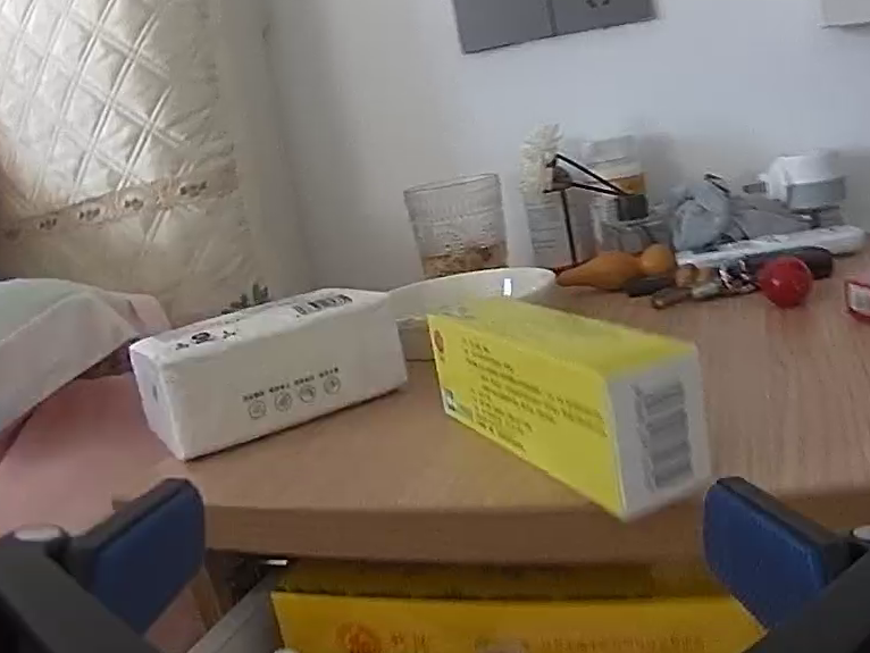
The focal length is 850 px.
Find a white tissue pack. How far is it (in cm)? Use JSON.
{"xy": [247, 375], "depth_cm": 41.9}
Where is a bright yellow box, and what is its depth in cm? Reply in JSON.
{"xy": [600, 405], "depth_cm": 27.1}
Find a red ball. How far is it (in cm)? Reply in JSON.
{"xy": [783, 277], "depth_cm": 47.6}
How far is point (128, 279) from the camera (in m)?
0.715
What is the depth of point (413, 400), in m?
0.450
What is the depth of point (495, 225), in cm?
65.1
